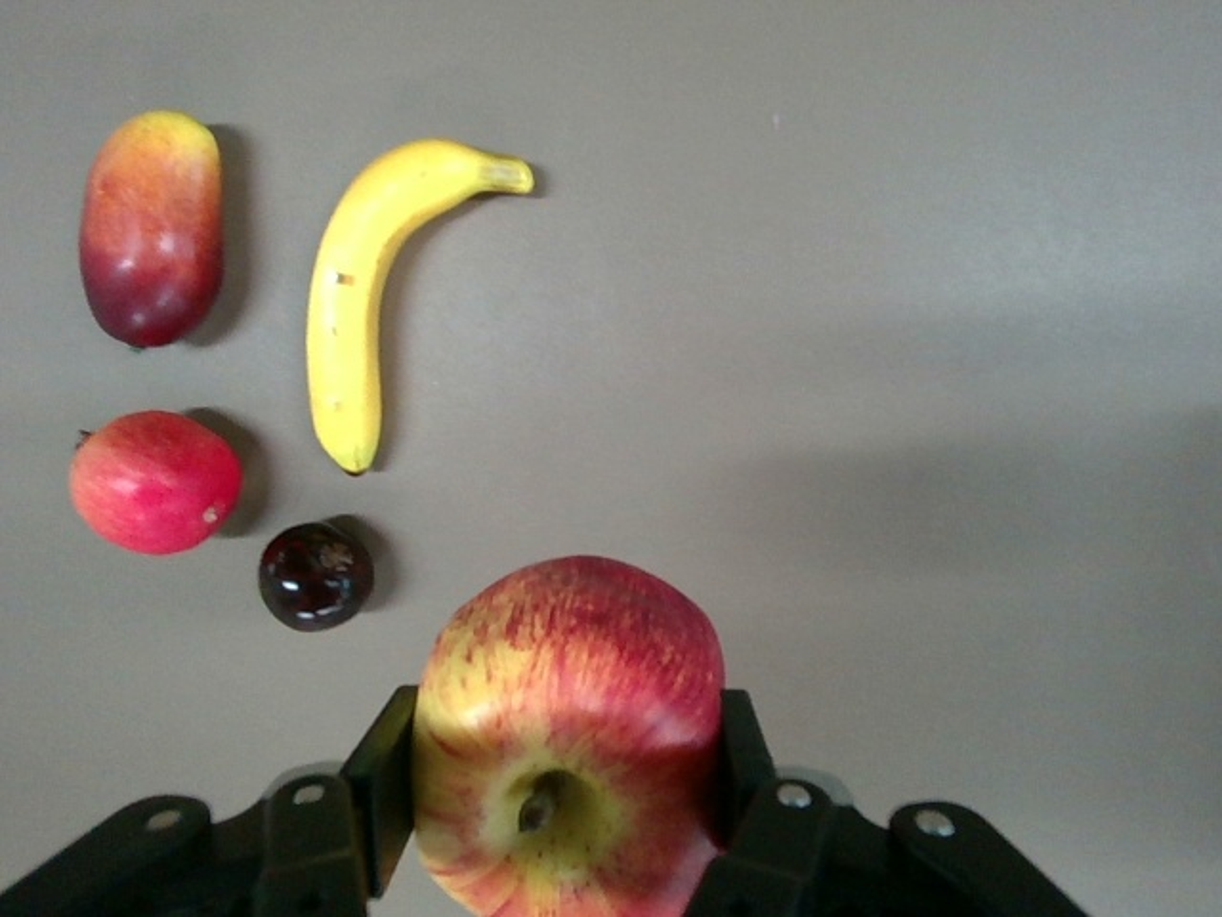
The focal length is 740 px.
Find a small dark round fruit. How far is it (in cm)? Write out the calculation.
Location: (316, 575)
Edge pixels: (260, 592), (370, 560)
Size in pixels = √((370 - 260)² + (592 - 560)²) = 115 px
Real size ≈ 5.9 cm
Distance = focal length · real size / size in pixels = 740 · 5.9 / 115 = 38.0 cm
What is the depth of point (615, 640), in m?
0.138
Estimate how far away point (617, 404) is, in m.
0.416
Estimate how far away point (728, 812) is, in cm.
13.0
